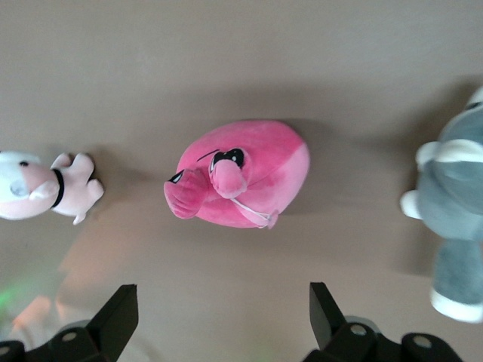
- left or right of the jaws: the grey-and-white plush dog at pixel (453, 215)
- Right
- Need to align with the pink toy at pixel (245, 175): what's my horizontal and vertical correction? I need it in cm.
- Right: 1.4 centimetres, then up: 5.1 centimetres
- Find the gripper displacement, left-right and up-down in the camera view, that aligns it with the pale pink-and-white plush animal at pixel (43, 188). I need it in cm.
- Left: 29.2 centimetres, then up: 1.8 centimetres
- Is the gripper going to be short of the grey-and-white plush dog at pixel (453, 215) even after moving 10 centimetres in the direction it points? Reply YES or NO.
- YES
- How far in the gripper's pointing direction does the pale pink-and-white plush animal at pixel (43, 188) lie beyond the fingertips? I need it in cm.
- 28.5 centimetres
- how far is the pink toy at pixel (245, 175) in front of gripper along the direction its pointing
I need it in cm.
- 14.2 centimetres
